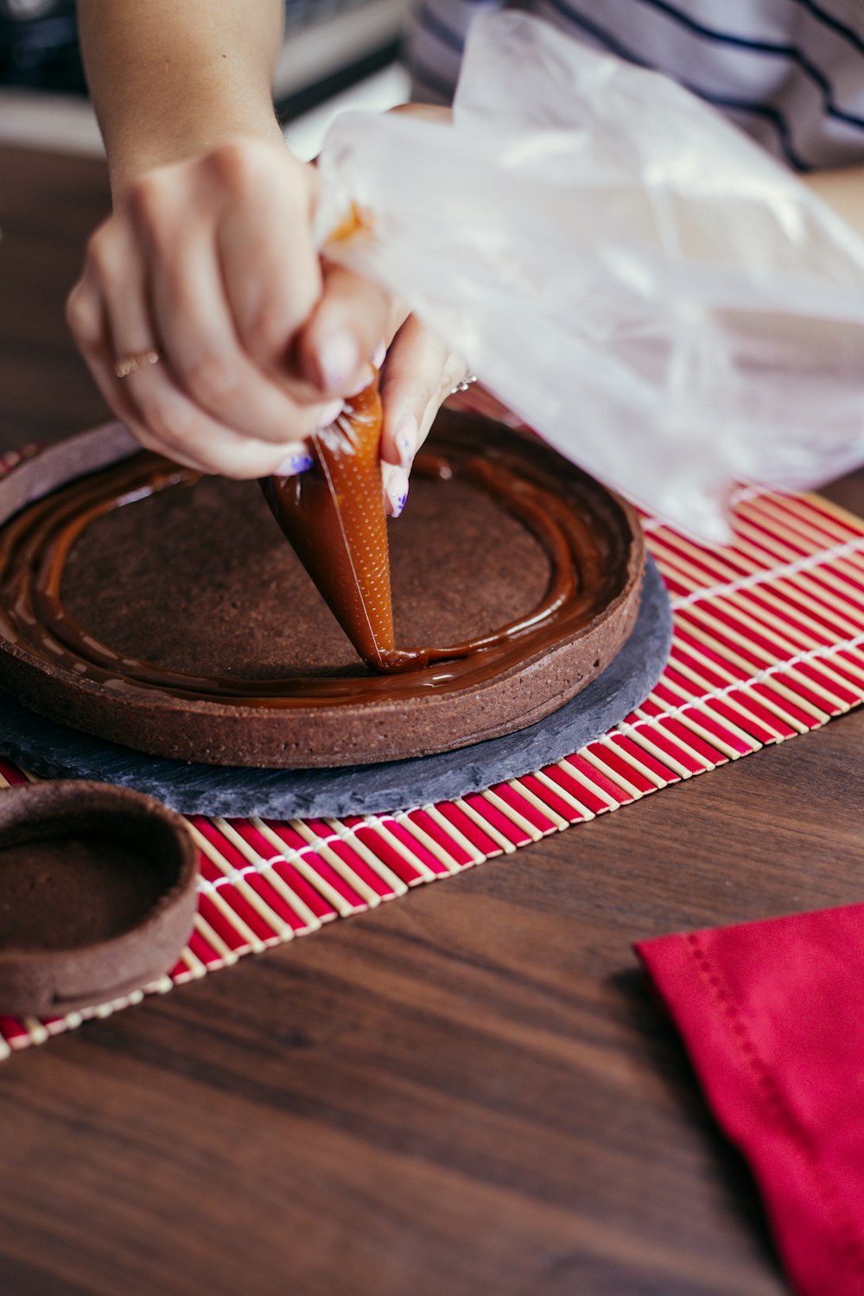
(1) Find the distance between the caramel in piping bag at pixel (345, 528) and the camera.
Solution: 0.637 m.
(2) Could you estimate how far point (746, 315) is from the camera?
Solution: 0.576 m.
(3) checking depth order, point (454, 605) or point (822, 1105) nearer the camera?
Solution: Point (822, 1105).
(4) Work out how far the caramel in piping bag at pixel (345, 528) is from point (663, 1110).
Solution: 0.226 m.
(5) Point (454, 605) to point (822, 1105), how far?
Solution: 0.243 m.
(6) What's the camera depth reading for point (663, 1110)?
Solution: 0.526 m.
